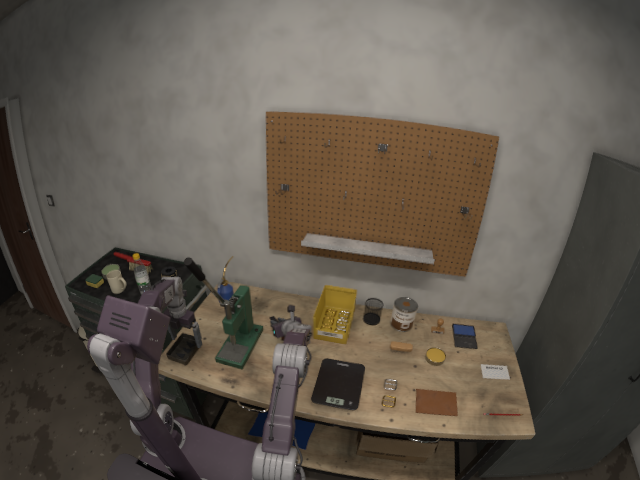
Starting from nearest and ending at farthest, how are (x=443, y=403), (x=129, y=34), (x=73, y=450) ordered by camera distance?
(x=443, y=403), (x=129, y=34), (x=73, y=450)

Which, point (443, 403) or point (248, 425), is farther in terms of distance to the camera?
point (248, 425)

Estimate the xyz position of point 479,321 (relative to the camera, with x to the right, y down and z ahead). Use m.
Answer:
(0.781, 0.399, 1.439)

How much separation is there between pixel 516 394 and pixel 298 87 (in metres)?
1.480

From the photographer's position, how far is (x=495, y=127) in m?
1.053

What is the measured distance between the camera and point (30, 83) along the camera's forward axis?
4.541 feet

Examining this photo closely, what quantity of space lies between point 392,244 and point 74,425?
92.62 inches

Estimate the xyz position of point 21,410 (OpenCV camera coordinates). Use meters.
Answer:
(-2.239, 1.279, 1.479)

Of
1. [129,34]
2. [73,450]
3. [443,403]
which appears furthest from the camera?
[73,450]

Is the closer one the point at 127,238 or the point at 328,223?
the point at 328,223

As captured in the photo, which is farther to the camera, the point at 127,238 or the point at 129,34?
the point at 127,238

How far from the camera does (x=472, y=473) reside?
3.793ft

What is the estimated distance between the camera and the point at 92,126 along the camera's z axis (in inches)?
56.37

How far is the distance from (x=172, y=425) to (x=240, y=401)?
1.096ft

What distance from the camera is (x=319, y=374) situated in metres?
1.152

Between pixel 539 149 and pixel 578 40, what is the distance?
19.13 inches

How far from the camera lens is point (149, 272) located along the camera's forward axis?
5.251 feet

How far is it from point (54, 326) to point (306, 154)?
2919mm

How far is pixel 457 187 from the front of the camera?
1175 millimetres

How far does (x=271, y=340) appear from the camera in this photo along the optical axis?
1322 millimetres

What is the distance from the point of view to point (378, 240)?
1356 millimetres

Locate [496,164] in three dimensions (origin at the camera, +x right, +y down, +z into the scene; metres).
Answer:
(0.681, -0.291, 1.115)

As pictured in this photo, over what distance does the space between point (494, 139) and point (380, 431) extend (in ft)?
3.847
